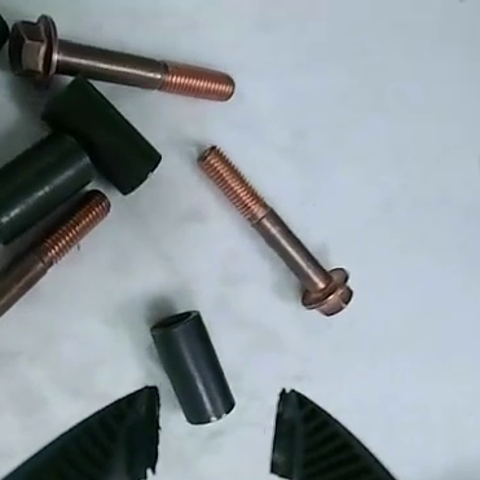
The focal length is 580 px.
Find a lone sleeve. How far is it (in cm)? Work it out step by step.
Pixel: (192, 366)
Endpoints: (172, 316), (213, 421)
Apparent size = √((213 − 172)² + (421 − 316)²) = 113 px
True size ≈ 3.6 cm
Depth = focal length × true size / apparent size = 580 × 3.6 / 113 = 18.5 cm
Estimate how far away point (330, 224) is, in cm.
21.1
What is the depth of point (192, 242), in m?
0.20
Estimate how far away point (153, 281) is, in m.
0.19
